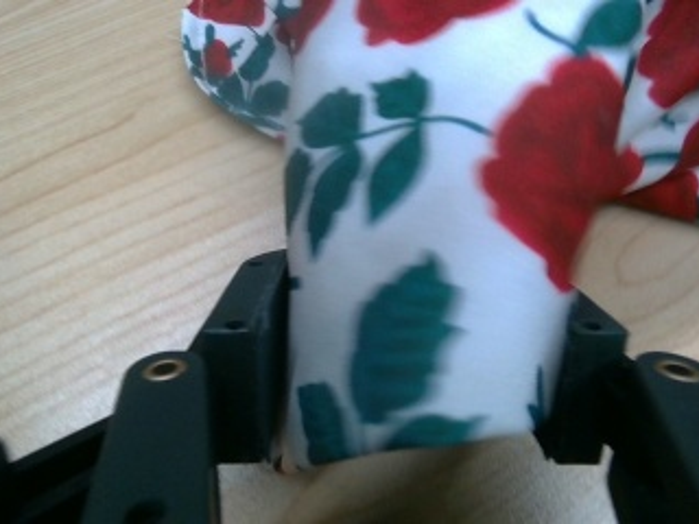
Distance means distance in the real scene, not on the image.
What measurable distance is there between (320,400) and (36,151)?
13.0cm

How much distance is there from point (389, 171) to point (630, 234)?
94 millimetres

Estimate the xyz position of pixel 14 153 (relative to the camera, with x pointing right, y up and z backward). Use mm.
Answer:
(-103, 33, -142)

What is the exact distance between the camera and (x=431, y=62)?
0.063 m

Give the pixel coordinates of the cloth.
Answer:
(427, 295)

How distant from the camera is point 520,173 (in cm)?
6.3

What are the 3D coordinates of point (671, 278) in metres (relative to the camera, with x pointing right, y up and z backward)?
(0.082, -0.004, -0.120)

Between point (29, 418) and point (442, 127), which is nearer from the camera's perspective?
point (442, 127)

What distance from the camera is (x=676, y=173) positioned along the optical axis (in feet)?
0.406

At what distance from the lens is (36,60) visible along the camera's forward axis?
0.165 meters

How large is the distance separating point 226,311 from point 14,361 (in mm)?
71

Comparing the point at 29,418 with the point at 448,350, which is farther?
the point at 29,418

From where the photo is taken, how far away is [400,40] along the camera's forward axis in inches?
2.52

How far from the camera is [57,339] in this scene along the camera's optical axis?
0.112 metres

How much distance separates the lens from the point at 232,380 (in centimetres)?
7.0

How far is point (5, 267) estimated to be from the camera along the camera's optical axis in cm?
12.2

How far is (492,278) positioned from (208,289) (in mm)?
79

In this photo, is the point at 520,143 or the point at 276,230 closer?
the point at 520,143
